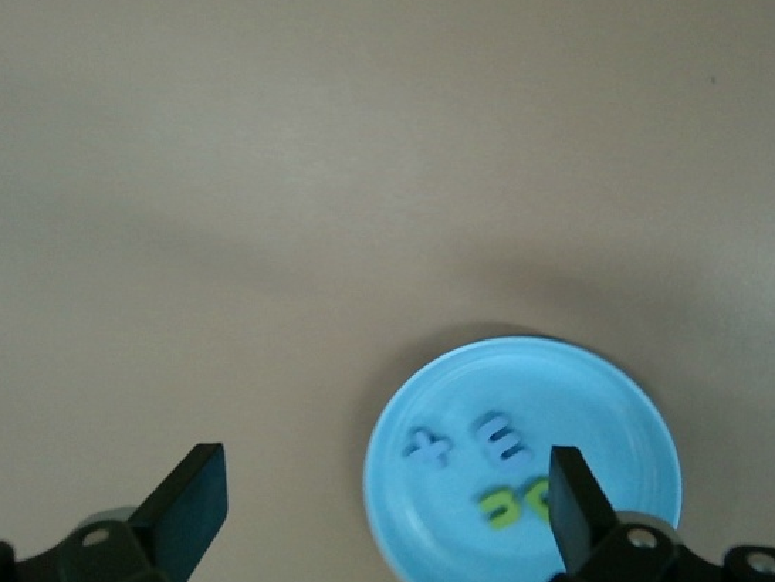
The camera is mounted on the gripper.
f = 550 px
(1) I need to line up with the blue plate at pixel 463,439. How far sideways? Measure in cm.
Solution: Right by 3.8 centimetres.
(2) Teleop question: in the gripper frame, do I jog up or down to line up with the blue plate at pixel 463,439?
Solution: Down.
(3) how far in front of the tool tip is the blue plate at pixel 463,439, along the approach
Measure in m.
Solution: 0.203 metres.
